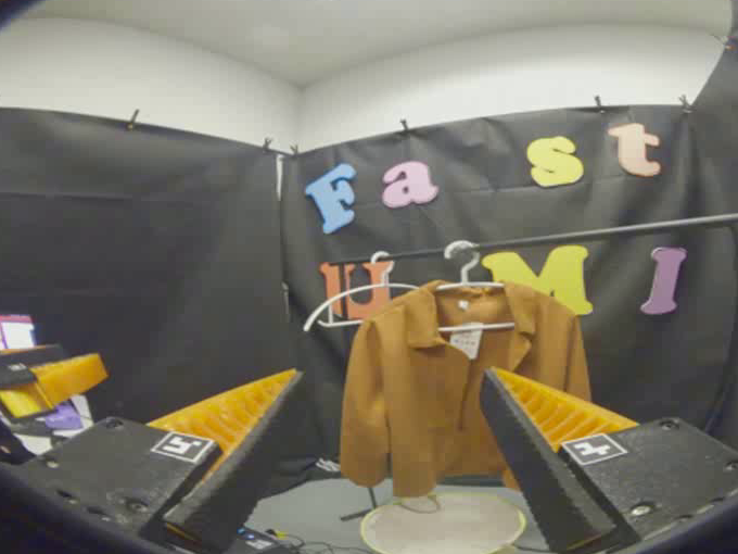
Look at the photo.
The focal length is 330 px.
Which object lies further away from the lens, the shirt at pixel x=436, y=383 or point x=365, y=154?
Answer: point x=365, y=154
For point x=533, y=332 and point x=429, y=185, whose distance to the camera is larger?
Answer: point x=429, y=185
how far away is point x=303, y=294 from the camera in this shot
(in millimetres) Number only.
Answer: 1352
